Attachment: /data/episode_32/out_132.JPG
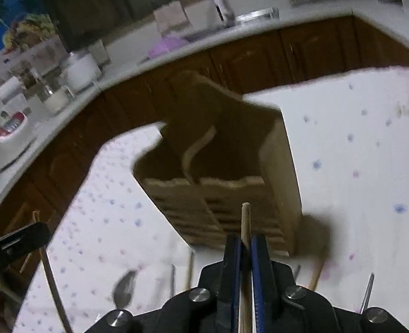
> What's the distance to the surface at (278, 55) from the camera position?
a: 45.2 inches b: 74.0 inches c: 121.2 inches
a
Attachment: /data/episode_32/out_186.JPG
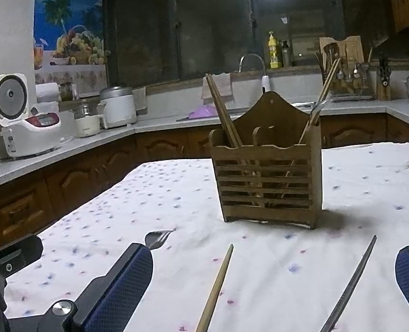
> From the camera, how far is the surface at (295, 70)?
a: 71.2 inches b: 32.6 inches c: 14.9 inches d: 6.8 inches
a
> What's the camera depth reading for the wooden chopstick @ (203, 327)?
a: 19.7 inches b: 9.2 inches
b
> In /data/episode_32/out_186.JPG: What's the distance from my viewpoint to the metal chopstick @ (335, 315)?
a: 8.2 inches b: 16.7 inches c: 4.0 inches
a
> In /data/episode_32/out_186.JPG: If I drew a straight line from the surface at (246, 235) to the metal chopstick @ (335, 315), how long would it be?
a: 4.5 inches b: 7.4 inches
b
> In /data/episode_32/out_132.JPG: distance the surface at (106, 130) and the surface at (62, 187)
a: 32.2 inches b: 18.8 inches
b
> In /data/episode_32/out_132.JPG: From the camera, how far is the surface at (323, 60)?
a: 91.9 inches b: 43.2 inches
b
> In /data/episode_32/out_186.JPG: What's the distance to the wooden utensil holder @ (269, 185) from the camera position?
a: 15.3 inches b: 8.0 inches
a
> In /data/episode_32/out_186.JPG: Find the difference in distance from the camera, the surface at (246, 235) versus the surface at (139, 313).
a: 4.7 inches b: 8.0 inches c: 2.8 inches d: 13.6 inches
a
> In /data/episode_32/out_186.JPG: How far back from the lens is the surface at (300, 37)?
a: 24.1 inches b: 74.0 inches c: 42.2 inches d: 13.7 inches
b
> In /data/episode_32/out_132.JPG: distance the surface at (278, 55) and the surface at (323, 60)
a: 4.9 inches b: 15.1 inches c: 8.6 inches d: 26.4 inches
c
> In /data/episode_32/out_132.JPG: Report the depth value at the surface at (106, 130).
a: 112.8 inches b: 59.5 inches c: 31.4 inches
b
